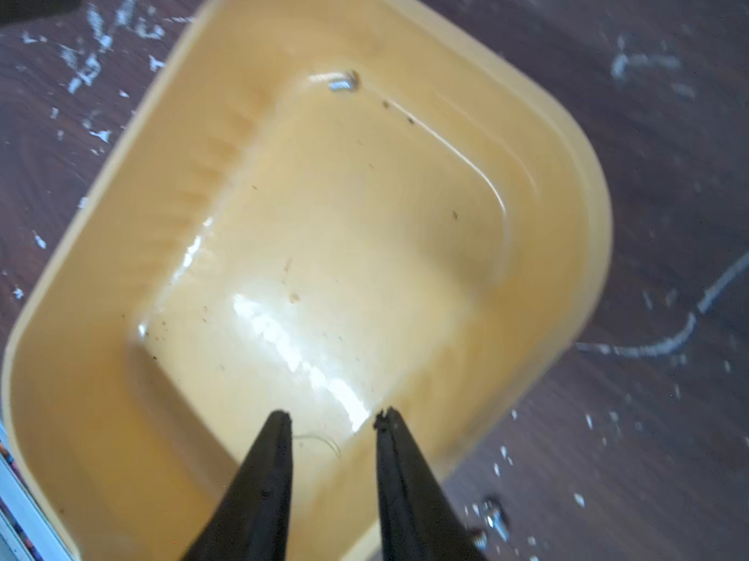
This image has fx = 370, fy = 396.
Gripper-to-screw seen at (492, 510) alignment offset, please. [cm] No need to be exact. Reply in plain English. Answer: Move 8 centimeters right and 9 centimeters down.
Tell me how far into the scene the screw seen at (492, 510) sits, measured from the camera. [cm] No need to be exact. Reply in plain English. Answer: Estimated at 17 centimeters.
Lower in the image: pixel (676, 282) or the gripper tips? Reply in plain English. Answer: In the image, the gripper tips appear lower than pixel (676, 282).
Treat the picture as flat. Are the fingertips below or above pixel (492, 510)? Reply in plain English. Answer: In the picture, the fingertips are above pixel (492, 510).
